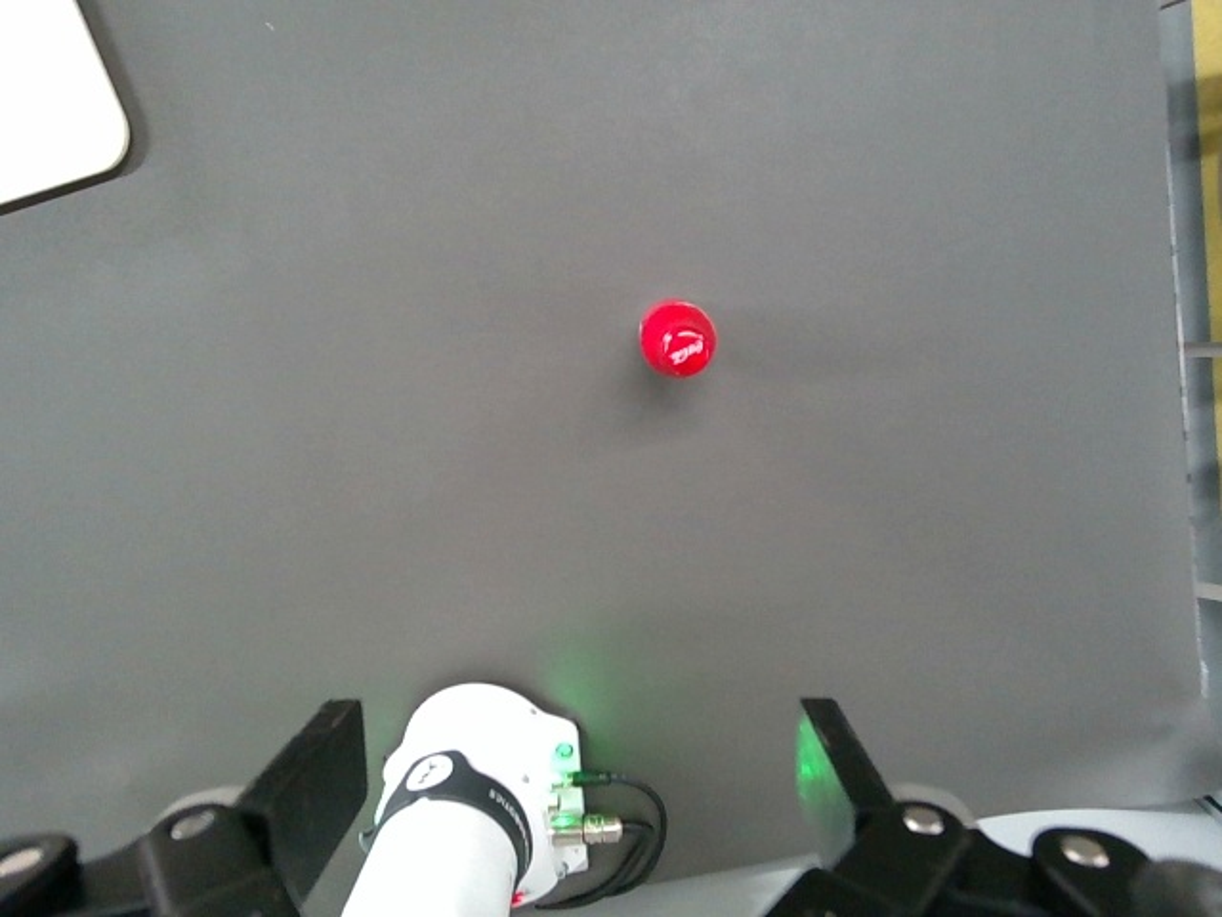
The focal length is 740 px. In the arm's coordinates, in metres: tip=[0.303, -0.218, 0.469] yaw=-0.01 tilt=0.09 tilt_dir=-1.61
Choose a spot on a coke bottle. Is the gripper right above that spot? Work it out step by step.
Coke bottle: pixel (676, 341)
Spot straight below the gripper: (611, 397)
Gap right in the picture ≈ 0.043 m
Gap up in the picture ≈ 0.057 m
Picture right, in the arm's axes = (cos(yaw), sin(yaw)) = (cos(-0.01), sin(-0.01)) = (1.000, -0.010)
Picture up, in the arm's axes = (-sin(yaw), cos(yaw)) = (0.010, 1.000)
Move = gap right × picture right + gap up × picture up = 0.043 × (1.000, -0.010) + 0.057 × (0.010, 1.000) = (0.044, 0.057) m
Target = tip + move = (0.303, -0.218) + (0.044, 0.057) = (0.347, -0.161) m
Length of the move = √(0.044² + 0.057²) = 0.072 m
Lined up (within 0.02 m)? 0.072 ≥ 0.02, so no
